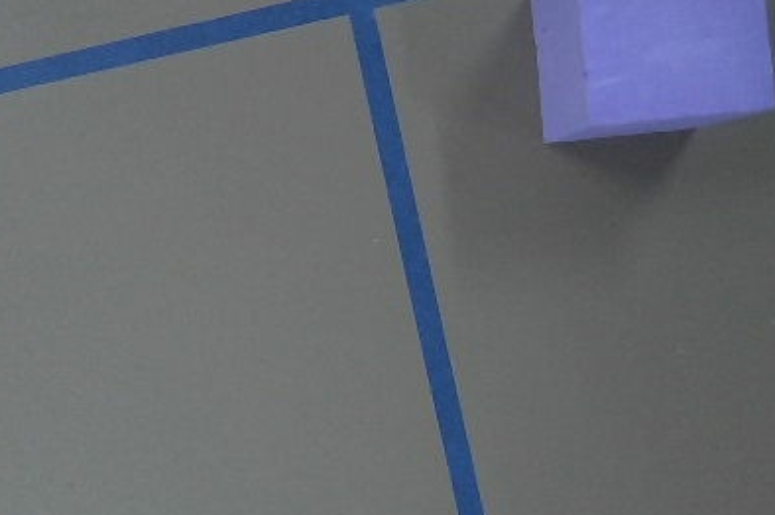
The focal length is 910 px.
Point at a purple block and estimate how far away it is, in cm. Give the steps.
Location: (652, 24)
Edges: (538, 45), (765, 22)
Apparent size = √((765 − 538)² + (45 − 22)²) = 228 px
Physical size ≈ 7.7 cm
Depth = focal length × physical size / apparent size = 910 × 7.7 / 228 = 30.7 cm
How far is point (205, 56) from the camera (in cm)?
36.3
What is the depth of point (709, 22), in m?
0.29
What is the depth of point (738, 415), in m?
0.36
